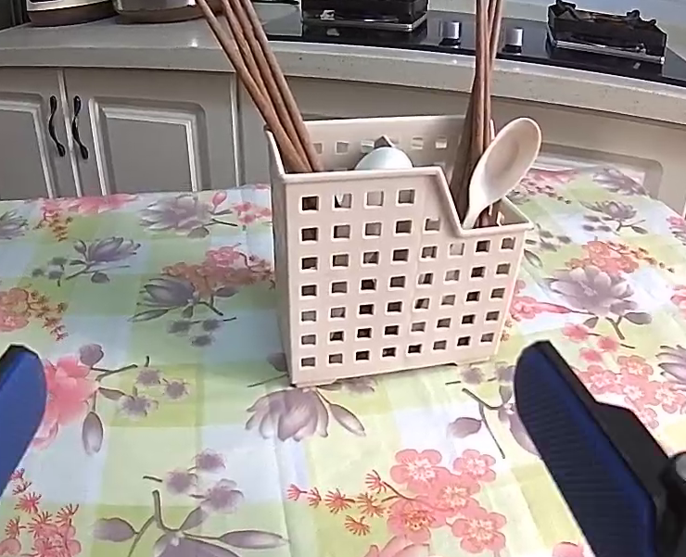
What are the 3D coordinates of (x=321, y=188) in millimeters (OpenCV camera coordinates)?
(-11, -45, 282)

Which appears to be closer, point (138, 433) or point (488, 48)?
point (138, 433)

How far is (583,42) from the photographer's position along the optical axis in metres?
0.880

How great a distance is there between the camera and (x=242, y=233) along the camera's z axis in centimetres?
52.4

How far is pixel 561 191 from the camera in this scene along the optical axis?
2.043 ft

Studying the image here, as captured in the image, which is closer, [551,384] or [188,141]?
[551,384]

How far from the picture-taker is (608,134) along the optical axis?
748mm

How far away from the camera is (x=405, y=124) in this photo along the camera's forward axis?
35.6cm

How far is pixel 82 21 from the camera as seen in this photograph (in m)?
1.130

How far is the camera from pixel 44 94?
991 mm

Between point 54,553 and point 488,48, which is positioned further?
point 488,48

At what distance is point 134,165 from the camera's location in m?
1.022

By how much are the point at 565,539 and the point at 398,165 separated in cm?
22.4

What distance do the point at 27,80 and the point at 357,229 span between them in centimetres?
100.9

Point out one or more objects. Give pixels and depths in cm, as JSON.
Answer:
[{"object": "floral tablecloth", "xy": [191, 509], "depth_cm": 27.9}, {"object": "cream plastic caddy", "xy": [398, 284], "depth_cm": 33.0}, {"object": "glossy black hob", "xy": [514, 39], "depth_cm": 80.2}, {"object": "pale spoon", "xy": [501, 157], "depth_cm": 34.4}]

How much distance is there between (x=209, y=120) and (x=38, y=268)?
1.759ft

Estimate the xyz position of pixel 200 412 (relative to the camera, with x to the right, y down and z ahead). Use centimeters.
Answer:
(-8.5, 8.4, 33.9)

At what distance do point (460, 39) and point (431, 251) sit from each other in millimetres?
669
